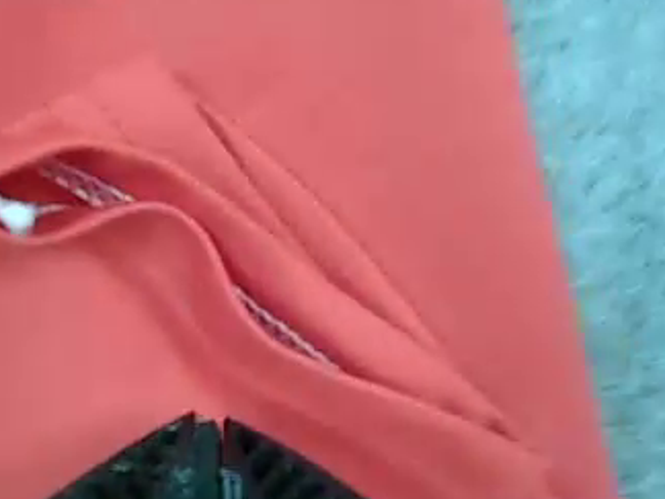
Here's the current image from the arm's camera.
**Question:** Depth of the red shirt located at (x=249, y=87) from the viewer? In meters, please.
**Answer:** Approximately 0.146 meters.

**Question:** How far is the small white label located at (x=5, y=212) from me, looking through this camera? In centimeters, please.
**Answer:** Close to 14.1 centimeters.

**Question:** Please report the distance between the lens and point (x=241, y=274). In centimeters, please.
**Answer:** About 15.1 centimeters from the camera.

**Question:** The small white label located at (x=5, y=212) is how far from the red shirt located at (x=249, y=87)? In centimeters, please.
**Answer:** Somewhere around 4.2 centimeters.

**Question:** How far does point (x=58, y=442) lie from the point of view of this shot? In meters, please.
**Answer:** I'd say 0.153 meters.

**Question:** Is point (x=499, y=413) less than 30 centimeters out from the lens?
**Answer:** yes

